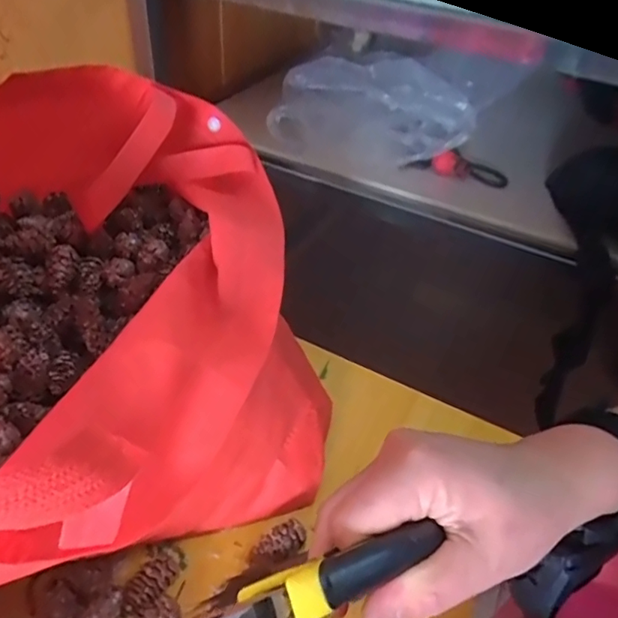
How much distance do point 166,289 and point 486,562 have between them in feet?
0.797

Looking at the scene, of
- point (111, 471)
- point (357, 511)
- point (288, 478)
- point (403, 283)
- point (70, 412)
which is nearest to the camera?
point (111, 471)

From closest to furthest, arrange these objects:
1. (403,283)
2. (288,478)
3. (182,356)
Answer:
1. (182,356)
2. (288,478)
3. (403,283)

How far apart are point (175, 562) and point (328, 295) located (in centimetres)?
57.4

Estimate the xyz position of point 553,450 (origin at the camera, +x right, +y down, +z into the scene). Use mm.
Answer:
(113, 65, 258)

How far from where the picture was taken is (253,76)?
96.6 cm

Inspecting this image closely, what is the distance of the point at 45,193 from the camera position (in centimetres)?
49.3

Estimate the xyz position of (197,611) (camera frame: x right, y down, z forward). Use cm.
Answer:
(-6.6, 17.9, 33.2)

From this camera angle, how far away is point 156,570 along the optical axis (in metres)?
0.343

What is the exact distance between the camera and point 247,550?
381 millimetres

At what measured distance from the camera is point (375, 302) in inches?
33.88

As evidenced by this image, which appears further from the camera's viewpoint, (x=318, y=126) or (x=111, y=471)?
(x=318, y=126)

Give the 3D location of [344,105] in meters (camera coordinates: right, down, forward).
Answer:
(0.043, -0.246, 0.676)

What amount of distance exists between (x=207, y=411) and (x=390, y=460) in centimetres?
11.8

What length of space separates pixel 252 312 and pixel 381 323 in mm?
561

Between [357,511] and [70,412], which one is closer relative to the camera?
[357,511]

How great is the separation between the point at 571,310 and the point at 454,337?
0.641ft

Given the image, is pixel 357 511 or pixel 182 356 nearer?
pixel 357 511

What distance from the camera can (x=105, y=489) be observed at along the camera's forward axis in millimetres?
164

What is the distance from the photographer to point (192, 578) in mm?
361

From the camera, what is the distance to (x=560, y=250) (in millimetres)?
617

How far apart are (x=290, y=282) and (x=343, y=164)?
0.820 ft

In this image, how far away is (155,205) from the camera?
49.3 centimetres
